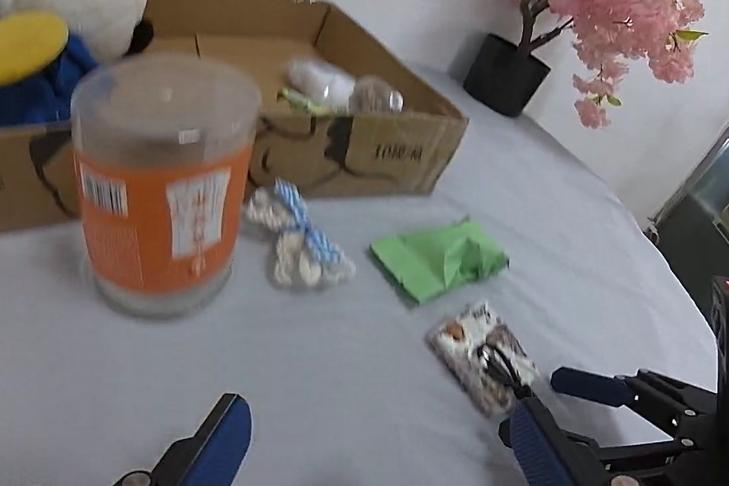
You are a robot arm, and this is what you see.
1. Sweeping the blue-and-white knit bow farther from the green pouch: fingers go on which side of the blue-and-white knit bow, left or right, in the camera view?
Right
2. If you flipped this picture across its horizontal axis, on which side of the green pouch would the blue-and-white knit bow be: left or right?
Left
